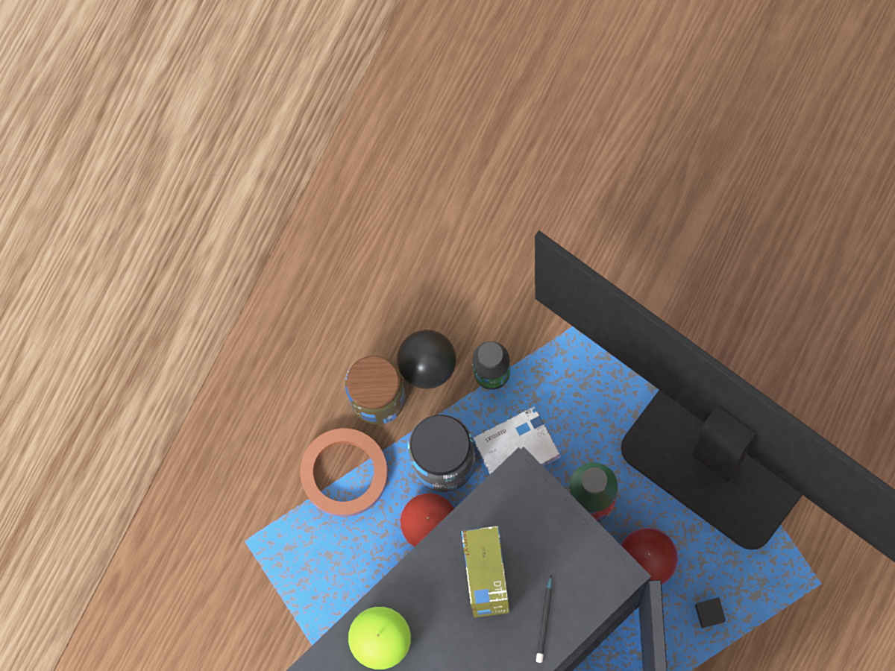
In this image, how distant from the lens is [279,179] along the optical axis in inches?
176.94

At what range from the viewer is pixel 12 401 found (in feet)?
14.582

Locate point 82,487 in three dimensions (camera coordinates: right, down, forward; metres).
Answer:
(-0.538, 0.224, 4.418)

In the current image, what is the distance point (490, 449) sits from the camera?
370.7cm

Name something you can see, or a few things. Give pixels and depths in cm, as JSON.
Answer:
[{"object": "bottle", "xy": [594, 489], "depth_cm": 353.7}, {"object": "jar", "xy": [375, 390], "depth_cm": 363.1}]

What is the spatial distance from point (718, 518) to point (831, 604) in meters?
0.174

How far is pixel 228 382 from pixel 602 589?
0.645 metres

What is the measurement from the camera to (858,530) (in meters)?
3.562

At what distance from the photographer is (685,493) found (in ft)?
12.169

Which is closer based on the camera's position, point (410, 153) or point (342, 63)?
point (410, 153)

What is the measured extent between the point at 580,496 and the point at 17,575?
1150 millimetres

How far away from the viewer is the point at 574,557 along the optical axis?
3.364 meters

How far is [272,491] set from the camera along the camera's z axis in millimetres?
3736

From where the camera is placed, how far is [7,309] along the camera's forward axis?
4470 millimetres

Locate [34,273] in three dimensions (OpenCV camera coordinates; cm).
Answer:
(-61.7, -9.3, 447.9)

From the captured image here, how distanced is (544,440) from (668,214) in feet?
1.094

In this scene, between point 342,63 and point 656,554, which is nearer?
point 656,554

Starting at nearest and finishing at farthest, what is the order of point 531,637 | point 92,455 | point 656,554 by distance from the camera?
point 531,637
point 656,554
point 92,455
